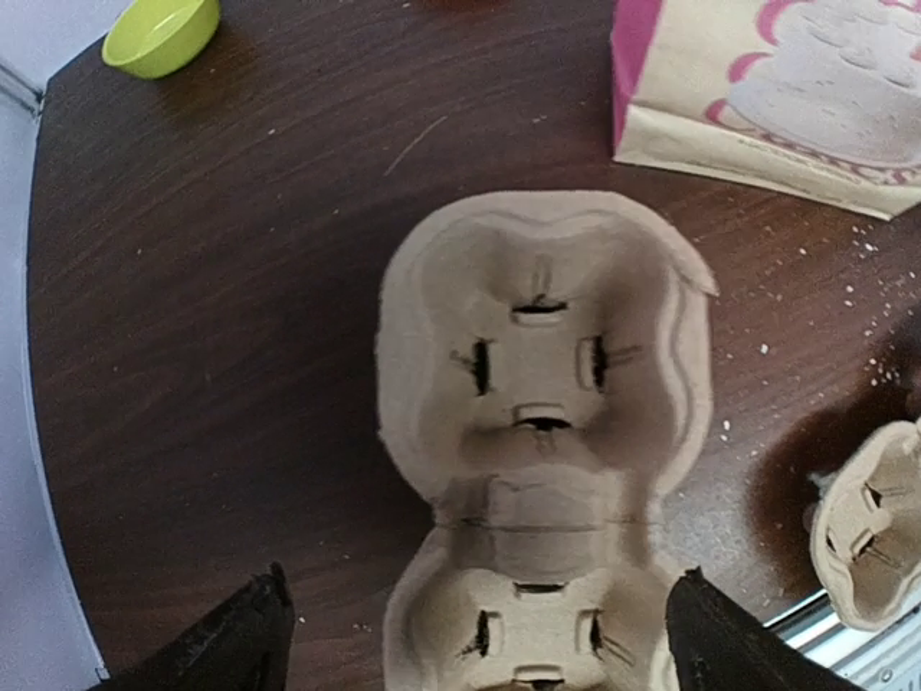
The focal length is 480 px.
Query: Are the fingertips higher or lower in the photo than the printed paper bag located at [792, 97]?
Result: Lower.
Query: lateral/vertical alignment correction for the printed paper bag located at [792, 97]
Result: Right by 13.7 centimeters and up by 12.4 centimeters.
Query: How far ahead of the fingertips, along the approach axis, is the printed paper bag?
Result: Approximately 13.4 centimeters.
